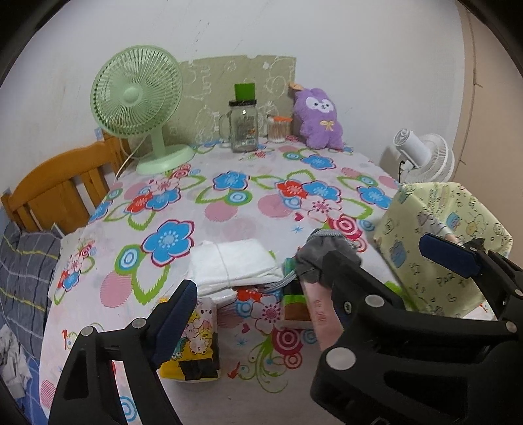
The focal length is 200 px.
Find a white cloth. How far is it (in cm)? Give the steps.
Position in the image: (240, 263)
Edge pixels: (188, 271), (271, 255)
Apparent size = √((271 − 188)² + (271 − 255)²) = 85 px
True size ≈ 8.5 cm
Depth = focal length × true size / apparent size = 200 × 8.5 / 85 = 20.0 cm
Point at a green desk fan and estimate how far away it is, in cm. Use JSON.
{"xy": [137, 89], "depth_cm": 26.6}
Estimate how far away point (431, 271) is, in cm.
15.0
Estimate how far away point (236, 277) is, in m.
0.182
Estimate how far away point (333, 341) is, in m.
0.137
